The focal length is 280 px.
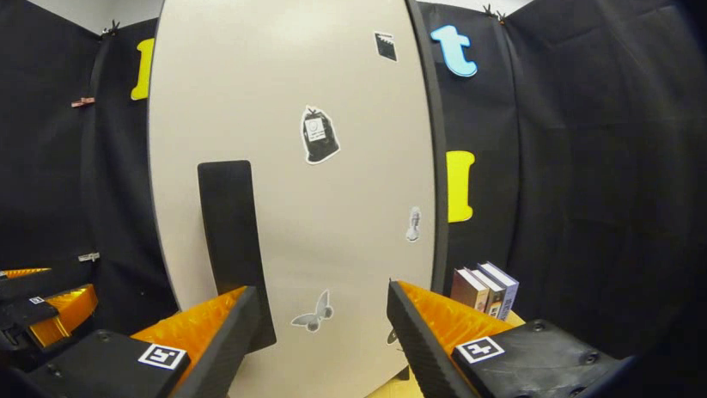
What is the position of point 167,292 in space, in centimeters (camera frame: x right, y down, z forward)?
(-66.6, 43.0, 80.8)

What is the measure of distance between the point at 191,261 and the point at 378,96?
25.1cm

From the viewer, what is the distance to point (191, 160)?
0.139 metres

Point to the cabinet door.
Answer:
(286, 174)

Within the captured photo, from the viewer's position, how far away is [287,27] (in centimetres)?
18.2

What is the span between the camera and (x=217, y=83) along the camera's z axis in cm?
14.6

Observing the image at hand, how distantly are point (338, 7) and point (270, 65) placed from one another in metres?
0.137

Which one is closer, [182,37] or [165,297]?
[182,37]

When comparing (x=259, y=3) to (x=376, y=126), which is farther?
(x=376, y=126)

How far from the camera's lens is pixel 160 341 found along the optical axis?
0.254 feet

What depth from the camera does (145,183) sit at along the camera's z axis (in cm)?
73.0

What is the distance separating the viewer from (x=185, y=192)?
0.138 metres

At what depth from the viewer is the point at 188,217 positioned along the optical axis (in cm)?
14.1

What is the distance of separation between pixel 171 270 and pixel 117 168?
2.965 feet

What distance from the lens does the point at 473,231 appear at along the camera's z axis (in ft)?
3.285

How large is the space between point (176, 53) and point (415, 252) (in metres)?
0.355

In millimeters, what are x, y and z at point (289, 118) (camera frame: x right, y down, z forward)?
(-47, -68, 193)
